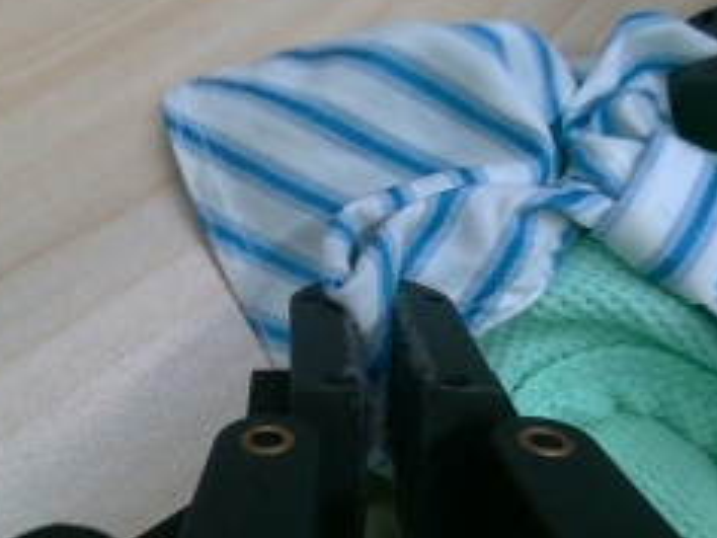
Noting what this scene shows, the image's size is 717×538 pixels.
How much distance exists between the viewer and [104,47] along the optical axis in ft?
0.466

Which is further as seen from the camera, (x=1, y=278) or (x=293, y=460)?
(x=1, y=278)

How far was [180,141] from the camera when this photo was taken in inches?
4.94

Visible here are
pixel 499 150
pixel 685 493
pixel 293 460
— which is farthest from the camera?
pixel 499 150

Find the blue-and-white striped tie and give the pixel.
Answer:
(469, 159)

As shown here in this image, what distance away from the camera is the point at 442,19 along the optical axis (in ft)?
0.557

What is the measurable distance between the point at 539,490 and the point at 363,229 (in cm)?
5.0

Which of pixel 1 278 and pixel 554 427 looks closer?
pixel 554 427

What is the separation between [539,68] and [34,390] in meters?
0.108

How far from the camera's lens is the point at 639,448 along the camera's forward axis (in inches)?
3.94

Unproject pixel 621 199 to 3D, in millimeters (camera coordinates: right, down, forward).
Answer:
(39, -10, 103)

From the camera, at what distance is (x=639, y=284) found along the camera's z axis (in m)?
0.102

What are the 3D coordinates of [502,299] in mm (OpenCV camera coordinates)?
(21, 5, 101)

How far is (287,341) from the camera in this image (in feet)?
0.346

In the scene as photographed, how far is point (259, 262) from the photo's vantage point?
0.105m

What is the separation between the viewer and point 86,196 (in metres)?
0.124

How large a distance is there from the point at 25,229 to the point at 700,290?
0.389 ft
